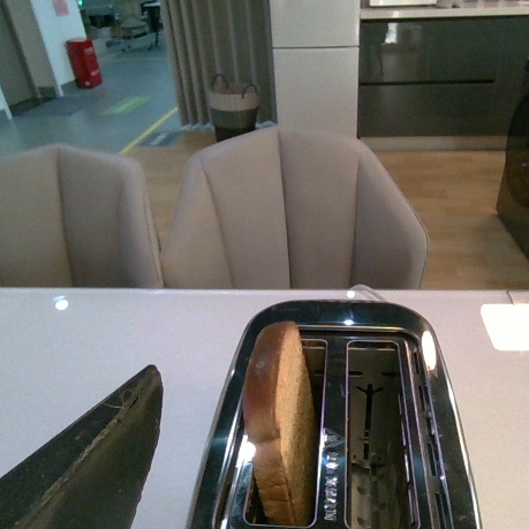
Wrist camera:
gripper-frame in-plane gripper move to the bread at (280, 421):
Left: 2.5 centimeters; down: 11.7 centimeters.
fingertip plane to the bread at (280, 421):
9.9 centimeters.
